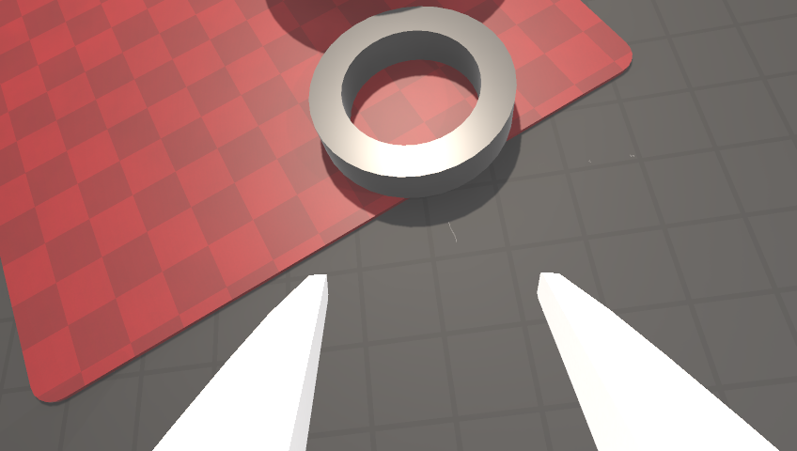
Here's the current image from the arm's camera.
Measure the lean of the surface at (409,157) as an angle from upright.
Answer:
~90 deg
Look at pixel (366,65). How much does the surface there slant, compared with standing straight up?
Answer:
~0 deg
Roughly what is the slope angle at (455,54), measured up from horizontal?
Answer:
~90 deg
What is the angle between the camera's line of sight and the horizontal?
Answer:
~66 deg
